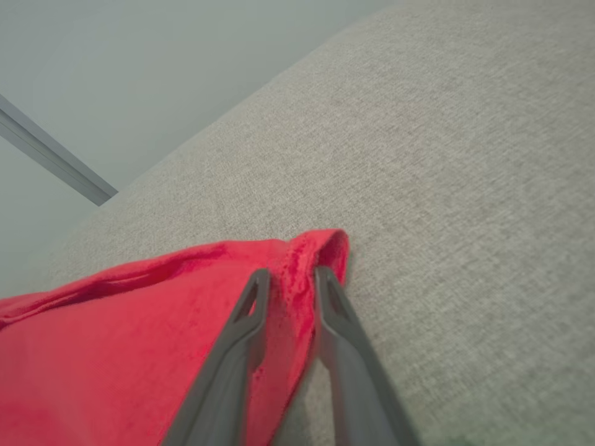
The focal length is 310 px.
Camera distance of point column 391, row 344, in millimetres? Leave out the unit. 87
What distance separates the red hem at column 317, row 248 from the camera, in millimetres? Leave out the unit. 105
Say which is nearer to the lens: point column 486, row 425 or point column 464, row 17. point column 486, row 425
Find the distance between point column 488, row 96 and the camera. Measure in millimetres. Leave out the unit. 140
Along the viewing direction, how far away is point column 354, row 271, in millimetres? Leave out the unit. 107
